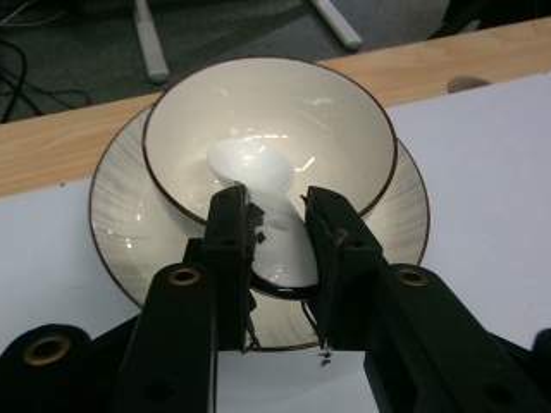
[request] What depth does the camera see the matching ribbed saucer at (121, 221) at?
(a) 4.2 inches
(b) 13.9 inches
(c) 7.6 inches
[reply] (c) 7.6 inches
[request] Between the bowl at (324, 104) and pixel (381, 343), which is further from where the shot was taken?
(a) the bowl at (324, 104)
(b) pixel (381, 343)
[reply] (a) the bowl at (324, 104)
[request] Which is farther away in this picture, pixel (482, 112) or pixel (338, 363)?
(a) pixel (482, 112)
(b) pixel (338, 363)
[reply] (a) pixel (482, 112)
[request] What's the straight distance from the matching ribbed saucer at (121, 221) over to the bowl at (324, 104)?
(a) 5.0 inches
(b) 3.3 inches
(c) 2.2 inches
[reply] (a) 5.0 inches
[request] Measure how far pixel (448, 140) and pixel (377, 257) are from each other.
(a) 19.9 inches
(b) 42.7 inches
(c) 9.2 inches
[reply] (c) 9.2 inches
